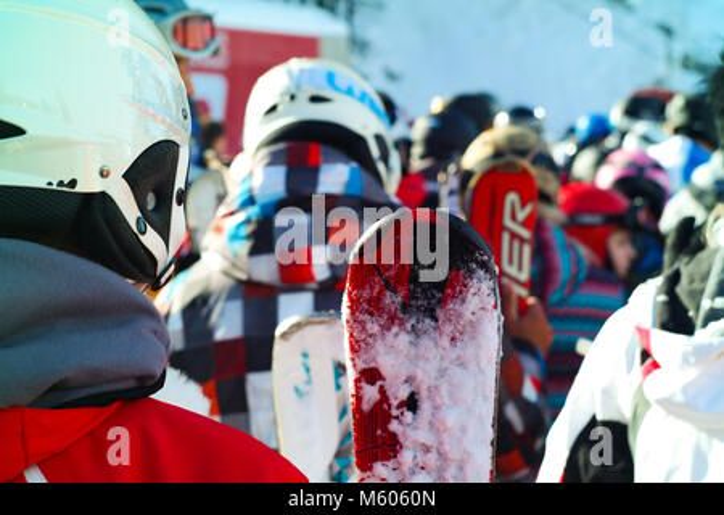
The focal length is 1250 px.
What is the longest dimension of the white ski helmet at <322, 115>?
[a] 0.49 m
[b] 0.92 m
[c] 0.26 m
c

